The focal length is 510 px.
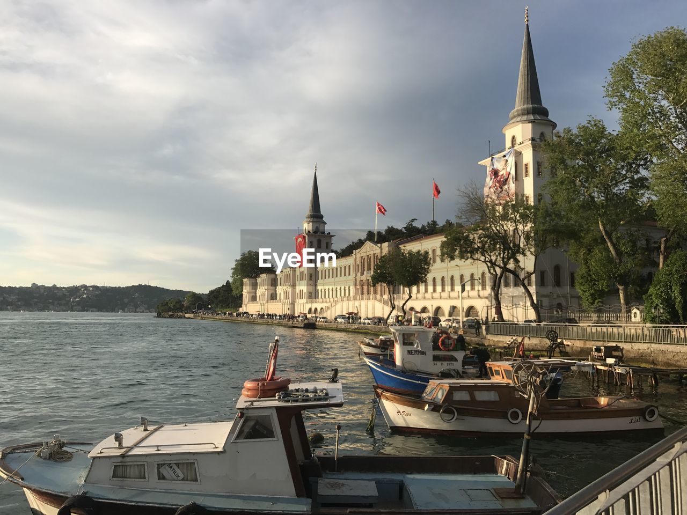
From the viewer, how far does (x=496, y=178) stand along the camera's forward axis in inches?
2441

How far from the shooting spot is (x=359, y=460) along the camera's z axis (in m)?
10.5

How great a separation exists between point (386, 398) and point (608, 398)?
7806 mm

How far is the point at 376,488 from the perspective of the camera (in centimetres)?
953

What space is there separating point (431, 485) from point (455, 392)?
7.66 m

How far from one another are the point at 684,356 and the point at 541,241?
19.4 m

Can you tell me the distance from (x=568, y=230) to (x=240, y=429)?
142ft

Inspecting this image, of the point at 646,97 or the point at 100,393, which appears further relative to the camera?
the point at 646,97

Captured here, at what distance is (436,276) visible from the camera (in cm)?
7475

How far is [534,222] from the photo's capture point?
45875 millimetres

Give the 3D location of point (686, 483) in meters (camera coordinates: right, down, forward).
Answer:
(2.79, 1.84, 4.13)

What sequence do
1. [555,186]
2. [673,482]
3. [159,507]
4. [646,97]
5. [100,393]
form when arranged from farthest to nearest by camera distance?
[555,186] > [646,97] > [100,393] > [159,507] > [673,482]

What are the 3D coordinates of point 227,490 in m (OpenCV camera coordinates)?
(-1.96, 3.96, 8.62)

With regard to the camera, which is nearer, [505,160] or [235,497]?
[235,497]

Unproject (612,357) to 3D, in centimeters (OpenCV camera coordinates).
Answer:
(1571, 582, 2969)

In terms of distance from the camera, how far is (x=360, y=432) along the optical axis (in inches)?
720

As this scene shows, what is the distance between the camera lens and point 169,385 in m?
29.0

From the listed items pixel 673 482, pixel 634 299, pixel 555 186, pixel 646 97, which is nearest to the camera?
pixel 673 482

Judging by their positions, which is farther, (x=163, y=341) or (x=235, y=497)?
(x=163, y=341)

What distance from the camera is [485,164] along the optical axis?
66.4 m

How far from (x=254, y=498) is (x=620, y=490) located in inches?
261

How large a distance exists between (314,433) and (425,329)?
9336 millimetres

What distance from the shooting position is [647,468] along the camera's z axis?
383 cm
